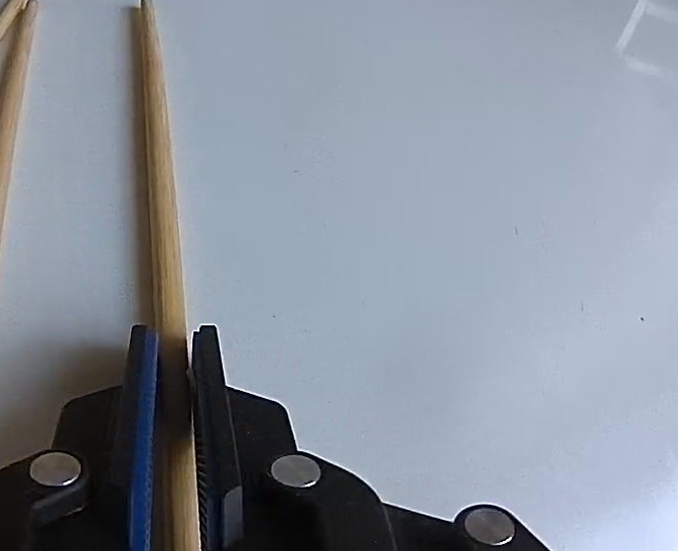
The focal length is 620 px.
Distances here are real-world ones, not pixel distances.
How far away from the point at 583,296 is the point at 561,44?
12.8 cm

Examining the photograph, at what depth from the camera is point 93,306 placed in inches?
5.10

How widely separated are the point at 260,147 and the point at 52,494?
119 mm

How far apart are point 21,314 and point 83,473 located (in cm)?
6.6

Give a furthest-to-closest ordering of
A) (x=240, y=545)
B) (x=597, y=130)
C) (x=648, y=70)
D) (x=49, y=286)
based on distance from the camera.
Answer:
(x=648, y=70) → (x=597, y=130) → (x=49, y=286) → (x=240, y=545)

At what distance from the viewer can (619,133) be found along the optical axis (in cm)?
21.6

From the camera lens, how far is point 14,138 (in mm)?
147

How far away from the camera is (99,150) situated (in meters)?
0.153

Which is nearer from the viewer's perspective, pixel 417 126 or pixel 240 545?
pixel 240 545

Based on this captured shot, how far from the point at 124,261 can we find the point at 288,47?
9.8 centimetres

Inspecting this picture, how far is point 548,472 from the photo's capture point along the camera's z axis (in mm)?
137

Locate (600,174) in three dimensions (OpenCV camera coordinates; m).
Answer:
(0.092, -0.031, 0.200)

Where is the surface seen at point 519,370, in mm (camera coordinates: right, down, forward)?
(46, 24, 150)

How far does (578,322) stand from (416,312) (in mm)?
49

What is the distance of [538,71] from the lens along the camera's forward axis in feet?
0.737

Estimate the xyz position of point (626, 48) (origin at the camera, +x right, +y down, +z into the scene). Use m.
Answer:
(0.142, -0.099, 0.258)

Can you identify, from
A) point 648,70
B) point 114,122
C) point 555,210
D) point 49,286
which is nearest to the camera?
point 49,286

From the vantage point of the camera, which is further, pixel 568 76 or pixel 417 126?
pixel 568 76

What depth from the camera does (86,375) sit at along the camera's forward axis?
4.76 inches

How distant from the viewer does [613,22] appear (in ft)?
0.883

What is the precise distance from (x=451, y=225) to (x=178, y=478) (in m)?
0.098

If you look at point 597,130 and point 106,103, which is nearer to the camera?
point 106,103

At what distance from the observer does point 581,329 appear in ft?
0.529
